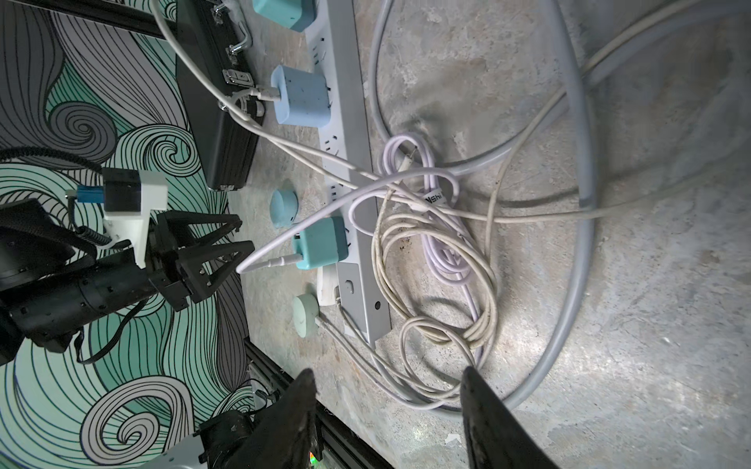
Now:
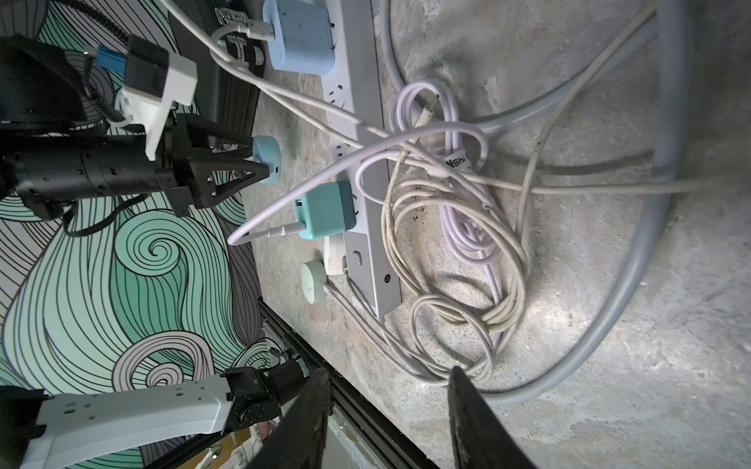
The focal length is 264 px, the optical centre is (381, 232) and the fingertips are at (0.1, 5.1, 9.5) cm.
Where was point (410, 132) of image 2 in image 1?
[395, 175]
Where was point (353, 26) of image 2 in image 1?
[346, 90]
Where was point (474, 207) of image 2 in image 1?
[450, 236]
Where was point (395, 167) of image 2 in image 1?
[383, 204]
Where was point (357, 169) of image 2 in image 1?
[350, 206]
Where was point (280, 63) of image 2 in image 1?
[284, 119]
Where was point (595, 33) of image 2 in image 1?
[530, 102]
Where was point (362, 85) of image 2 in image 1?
[354, 136]
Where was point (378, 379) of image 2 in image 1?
[369, 412]
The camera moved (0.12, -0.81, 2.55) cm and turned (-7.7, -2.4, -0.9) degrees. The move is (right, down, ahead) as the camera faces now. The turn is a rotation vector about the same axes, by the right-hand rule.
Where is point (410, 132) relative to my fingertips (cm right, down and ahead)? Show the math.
Same point in image 1: (395, 175)
Lens distortion: small
With the camera's turn undone = (395, 175) rotated by (7.7, 2.4, 0.9) degrees = (408, 137)
Shift in y = 137 - 132 = 5 px, too small to triangulate
Depth by eye ~ 14.3 cm
Right of the camera ~ 1.5 cm
Down from the camera ~ -5.1 cm
From the fingertips = (right, down, depth) - fingertips = (1.5, -5.1, 14.3) - (0.1, 5.1, 9.5) = (1.4, -10.2, 4.8) cm
Between the fingers? no
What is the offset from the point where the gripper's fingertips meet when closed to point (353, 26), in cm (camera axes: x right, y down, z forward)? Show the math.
Same point in image 1: (346, 90)
Lens distortion: small, but non-square pixels can throw off triangulation
Depth by eye ~ 20.4 cm
Right of the camera ~ -2.2 cm
Down from the camera ~ -14.8 cm
From the fingertips = (right, down, depth) - fingertips = (-2.2, -14.8, 20.4) - (0.1, 5.1, 9.5) = (-2.3, -19.9, 10.9) cm
Between the fingers? no
